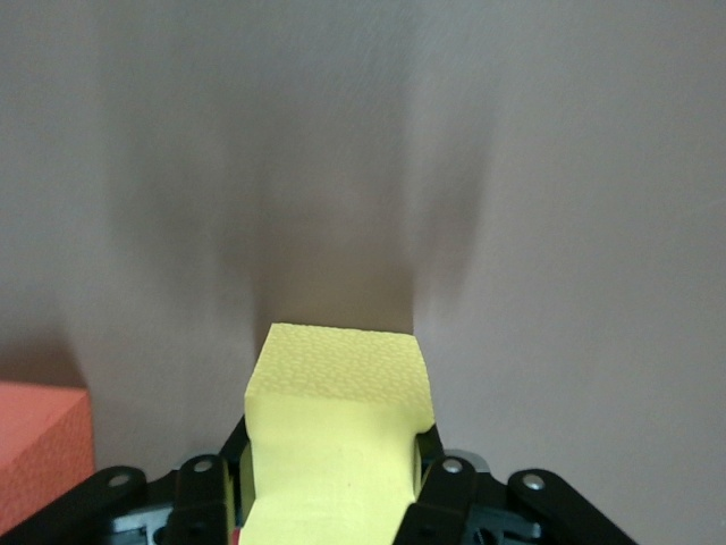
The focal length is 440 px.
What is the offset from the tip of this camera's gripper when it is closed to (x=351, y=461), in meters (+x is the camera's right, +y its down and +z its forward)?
(0.006, -0.006, -0.030)

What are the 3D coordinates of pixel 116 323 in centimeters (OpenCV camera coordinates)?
(-10.4, 1.9, 18.1)

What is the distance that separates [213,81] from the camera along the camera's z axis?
0.517ft

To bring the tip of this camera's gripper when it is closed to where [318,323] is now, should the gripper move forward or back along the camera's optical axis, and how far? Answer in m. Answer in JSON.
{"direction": "forward", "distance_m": 0.021}

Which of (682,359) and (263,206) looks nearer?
(263,206)

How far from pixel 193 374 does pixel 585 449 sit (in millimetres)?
186

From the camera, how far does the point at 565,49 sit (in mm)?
160

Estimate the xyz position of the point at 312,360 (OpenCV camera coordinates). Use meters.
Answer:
(-0.018, 0.028, 0.150)

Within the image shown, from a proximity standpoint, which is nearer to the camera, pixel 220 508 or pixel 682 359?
pixel 220 508

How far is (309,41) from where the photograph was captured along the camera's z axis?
0.510ft

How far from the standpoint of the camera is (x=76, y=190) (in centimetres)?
16.6

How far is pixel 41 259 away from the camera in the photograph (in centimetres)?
17.3

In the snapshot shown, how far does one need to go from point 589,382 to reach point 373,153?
5.52 inches

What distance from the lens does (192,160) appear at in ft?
0.541

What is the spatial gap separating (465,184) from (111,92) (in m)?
0.135

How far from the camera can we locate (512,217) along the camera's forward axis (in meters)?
0.176

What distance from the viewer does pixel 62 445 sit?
0.174 meters

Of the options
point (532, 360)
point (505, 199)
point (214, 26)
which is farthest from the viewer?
point (532, 360)

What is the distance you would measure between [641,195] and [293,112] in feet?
0.464

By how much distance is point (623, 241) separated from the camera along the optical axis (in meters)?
0.181

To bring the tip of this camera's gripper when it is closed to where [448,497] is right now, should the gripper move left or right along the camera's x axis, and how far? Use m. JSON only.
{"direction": "right", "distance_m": 0.029}

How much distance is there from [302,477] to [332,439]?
0.017m

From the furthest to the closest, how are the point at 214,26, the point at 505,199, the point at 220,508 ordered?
1. the point at 505,199
2. the point at 214,26
3. the point at 220,508

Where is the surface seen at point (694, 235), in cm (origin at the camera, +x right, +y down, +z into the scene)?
(13.7, -1.7, 18.2)

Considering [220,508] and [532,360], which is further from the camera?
[532,360]

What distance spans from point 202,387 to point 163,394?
0.057 ft

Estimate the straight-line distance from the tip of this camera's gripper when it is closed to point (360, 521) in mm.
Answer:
29
